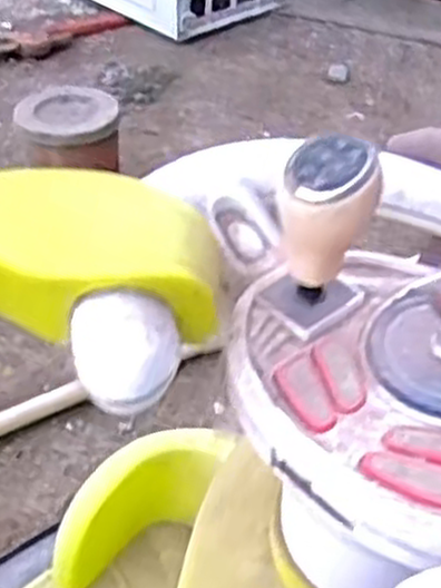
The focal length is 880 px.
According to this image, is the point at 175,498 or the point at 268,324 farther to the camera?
the point at 175,498

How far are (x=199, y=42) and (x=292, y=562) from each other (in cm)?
127.3

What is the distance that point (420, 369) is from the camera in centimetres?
30.8

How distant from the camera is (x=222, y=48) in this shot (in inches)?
58.94

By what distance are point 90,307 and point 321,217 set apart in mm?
83

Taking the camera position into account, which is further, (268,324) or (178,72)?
(178,72)

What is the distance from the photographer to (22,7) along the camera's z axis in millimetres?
1584

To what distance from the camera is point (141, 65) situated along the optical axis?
142.2 centimetres

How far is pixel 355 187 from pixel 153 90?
44.33 inches

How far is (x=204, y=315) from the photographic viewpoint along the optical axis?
0.998 feet

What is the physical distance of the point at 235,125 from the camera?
1.304 metres

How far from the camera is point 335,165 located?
0.293 meters

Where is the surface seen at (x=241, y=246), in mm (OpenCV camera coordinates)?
(8, -19, 352)

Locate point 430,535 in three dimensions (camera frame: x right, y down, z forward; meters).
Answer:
(0.064, 0.074, 0.265)

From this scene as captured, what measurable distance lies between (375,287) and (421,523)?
10.8 centimetres

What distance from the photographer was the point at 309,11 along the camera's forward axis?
1.650m

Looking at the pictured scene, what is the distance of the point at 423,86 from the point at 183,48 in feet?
1.349

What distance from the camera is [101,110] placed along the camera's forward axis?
1.047 metres

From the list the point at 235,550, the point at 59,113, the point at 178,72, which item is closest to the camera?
the point at 235,550

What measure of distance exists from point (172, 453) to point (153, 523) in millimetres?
66

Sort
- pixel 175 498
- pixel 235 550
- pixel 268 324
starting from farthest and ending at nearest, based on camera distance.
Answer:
pixel 175 498
pixel 235 550
pixel 268 324

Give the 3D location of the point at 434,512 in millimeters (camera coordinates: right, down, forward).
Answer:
(66, 67, 267)
